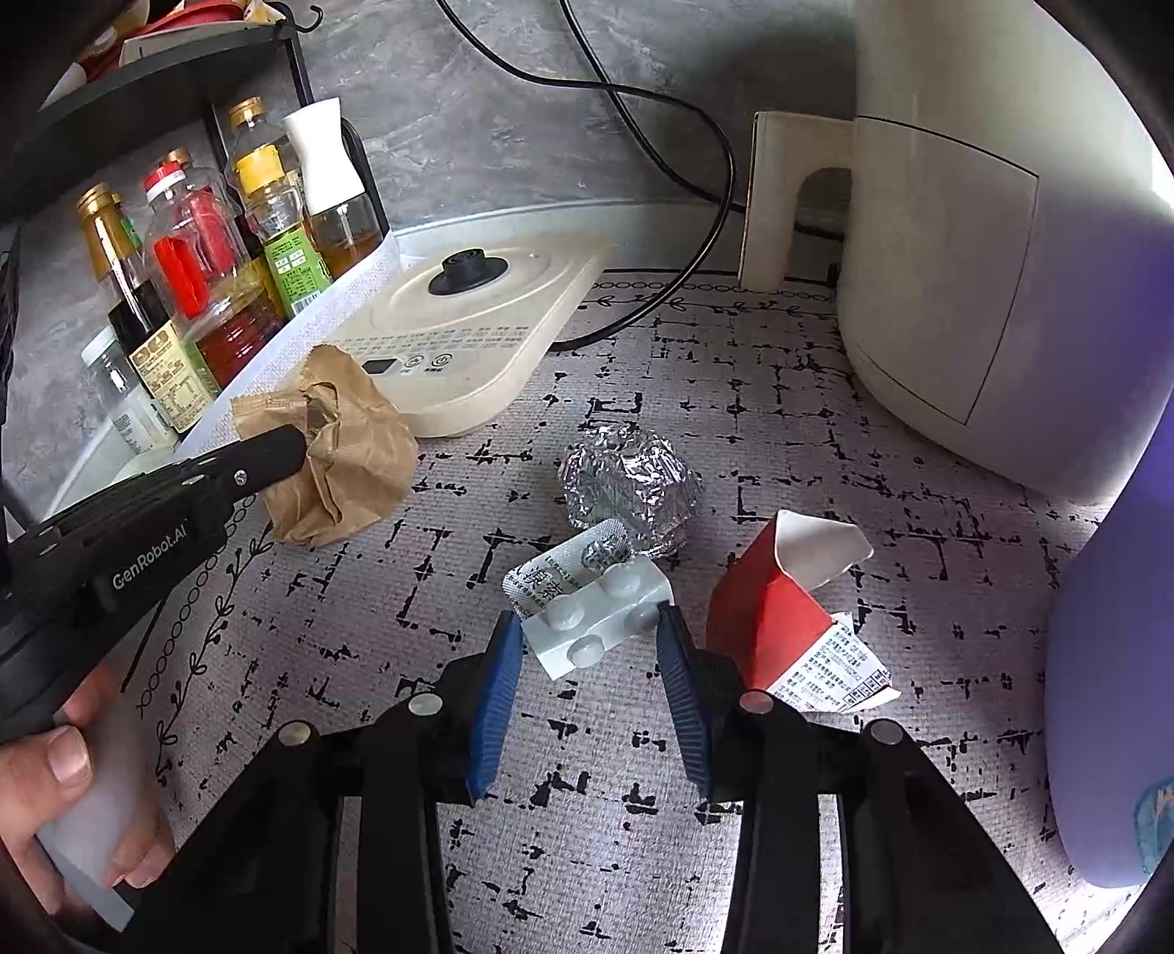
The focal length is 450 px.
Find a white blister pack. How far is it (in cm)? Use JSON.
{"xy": [599, 610], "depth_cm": 11.8}
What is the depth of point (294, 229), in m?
0.247
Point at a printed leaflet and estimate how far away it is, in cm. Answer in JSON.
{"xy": [837, 668], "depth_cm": 9.9}
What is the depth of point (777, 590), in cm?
9.5
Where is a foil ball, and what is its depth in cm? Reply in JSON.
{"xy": [628, 485], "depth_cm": 13.0}
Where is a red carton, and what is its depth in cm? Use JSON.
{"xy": [778, 617], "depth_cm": 9.7}
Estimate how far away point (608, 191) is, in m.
0.295
